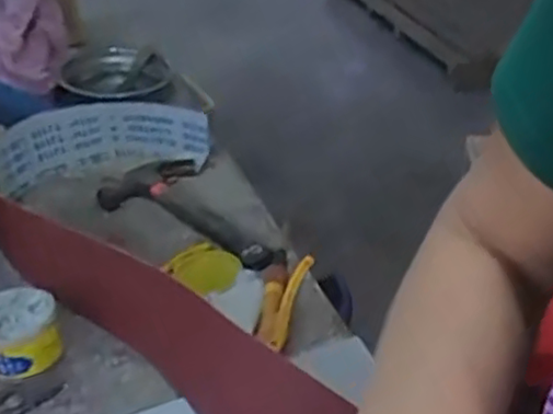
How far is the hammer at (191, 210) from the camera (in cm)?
89.7
